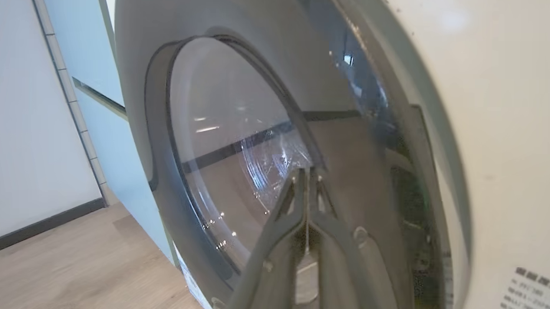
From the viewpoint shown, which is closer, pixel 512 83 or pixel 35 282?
pixel 512 83

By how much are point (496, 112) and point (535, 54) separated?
1.02 inches

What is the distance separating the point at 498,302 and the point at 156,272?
2.884 ft

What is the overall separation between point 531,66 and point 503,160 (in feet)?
0.134

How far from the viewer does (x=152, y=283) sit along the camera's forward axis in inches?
32.06

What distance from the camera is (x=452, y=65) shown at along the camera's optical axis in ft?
0.369

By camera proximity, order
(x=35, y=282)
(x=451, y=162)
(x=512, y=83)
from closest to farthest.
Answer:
(x=512, y=83) → (x=451, y=162) → (x=35, y=282)

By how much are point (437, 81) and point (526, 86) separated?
0.033 m

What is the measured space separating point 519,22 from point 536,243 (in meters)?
0.096

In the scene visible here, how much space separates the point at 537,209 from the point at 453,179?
0.036 metres

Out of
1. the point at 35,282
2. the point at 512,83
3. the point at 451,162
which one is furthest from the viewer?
the point at 35,282

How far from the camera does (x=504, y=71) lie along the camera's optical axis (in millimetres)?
100

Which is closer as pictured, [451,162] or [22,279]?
[451,162]

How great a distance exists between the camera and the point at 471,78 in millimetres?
110

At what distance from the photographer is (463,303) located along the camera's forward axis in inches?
6.05

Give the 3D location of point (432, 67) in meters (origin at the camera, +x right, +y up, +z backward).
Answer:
(0.069, 0.038, -0.117)

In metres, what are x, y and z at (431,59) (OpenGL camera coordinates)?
(0.068, 0.041, -0.116)

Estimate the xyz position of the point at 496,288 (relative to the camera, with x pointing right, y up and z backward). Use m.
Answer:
(0.113, -0.070, -0.137)

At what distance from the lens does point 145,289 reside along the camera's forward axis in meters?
0.798

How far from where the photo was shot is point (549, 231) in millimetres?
111

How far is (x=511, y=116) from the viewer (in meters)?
0.105

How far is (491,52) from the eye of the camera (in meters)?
0.100
